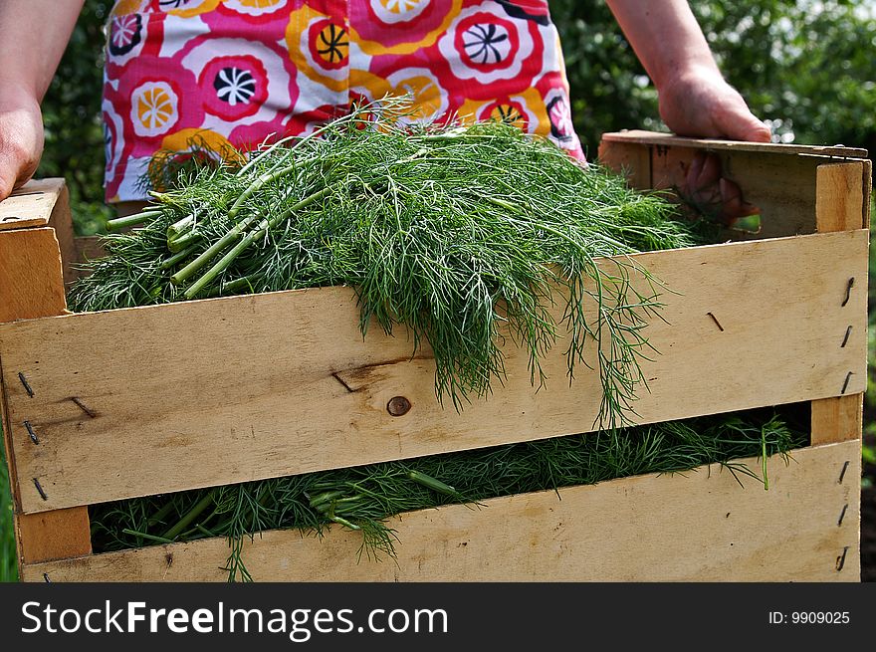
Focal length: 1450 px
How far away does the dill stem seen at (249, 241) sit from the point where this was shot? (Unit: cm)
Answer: 83.4 centimetres
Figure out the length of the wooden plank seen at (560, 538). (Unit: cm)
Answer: 52.4 centimetres
